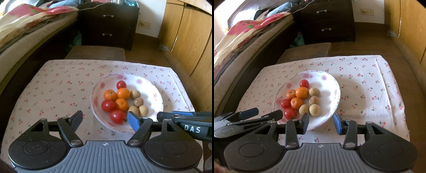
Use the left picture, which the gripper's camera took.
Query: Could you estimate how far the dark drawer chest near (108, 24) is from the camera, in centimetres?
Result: Approx. 78.8 cm
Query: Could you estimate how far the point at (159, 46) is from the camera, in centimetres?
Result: Approx. 114.5 cm
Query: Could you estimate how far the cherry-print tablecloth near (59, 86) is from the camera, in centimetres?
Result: Approx. 28.4 cm
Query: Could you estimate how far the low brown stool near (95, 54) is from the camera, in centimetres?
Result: Approx. 43.1 cm
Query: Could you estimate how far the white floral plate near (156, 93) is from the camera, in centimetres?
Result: Approx. 24.7 cm
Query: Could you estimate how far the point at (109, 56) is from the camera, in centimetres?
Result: Approx. 42.6 cm
